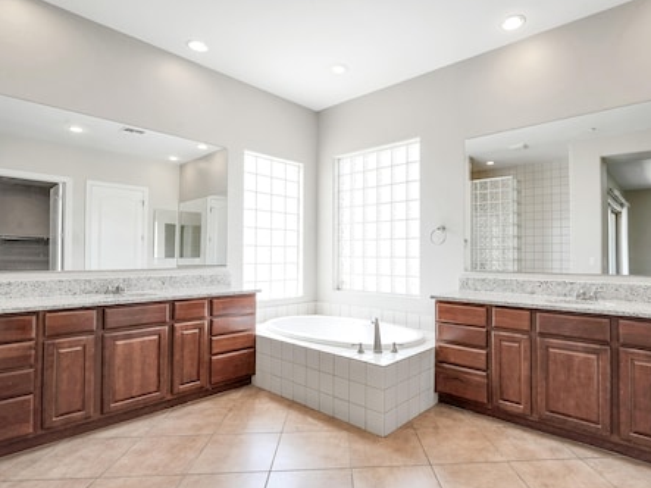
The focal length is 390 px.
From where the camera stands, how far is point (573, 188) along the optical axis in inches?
109

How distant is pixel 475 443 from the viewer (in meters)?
2.32

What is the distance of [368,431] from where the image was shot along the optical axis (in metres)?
2.52

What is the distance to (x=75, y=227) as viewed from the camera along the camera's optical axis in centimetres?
309

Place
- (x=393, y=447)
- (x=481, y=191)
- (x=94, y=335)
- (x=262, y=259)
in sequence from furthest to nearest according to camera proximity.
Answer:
(x=262, y=259), (x=481, y=191), (x=94, y=335), (x=393, y=447)

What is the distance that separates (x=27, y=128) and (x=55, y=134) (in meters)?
0.15

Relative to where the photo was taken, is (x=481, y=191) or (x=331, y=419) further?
(x=481, y=191)

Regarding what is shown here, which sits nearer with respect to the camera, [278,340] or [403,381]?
[403,381]

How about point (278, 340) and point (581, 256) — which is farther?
point (278, 340)

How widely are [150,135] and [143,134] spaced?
6 cm

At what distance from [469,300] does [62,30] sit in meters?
3.45

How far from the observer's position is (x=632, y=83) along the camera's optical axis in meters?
2.47

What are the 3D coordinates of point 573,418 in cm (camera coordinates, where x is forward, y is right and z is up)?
(224, 152, -107)

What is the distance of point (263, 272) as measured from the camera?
13.9 feet

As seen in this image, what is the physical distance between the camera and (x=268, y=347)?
11.2 ft

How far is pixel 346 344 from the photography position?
9.59 ft

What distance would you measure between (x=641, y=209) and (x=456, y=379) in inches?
68.3

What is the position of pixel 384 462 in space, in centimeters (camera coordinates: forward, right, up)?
(215, 34, -122)

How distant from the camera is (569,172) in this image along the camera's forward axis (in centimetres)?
279

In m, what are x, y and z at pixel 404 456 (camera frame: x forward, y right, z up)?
(2.20, 0.47, -1.23)

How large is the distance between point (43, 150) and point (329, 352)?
8.13 ft

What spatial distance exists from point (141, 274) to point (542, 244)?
3.20m

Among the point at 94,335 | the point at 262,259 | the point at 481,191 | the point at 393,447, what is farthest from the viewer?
the point at 262,259
